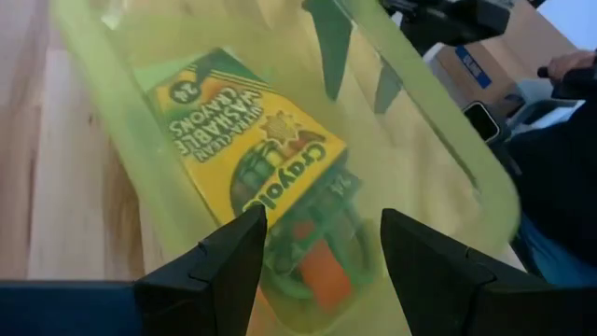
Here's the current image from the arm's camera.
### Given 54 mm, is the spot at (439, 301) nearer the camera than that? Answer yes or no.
no

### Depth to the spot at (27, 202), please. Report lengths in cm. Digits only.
13.8

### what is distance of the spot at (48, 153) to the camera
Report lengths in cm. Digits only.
15.3

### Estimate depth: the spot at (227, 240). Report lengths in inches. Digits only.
3.0

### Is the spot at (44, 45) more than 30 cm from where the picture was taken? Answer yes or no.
no

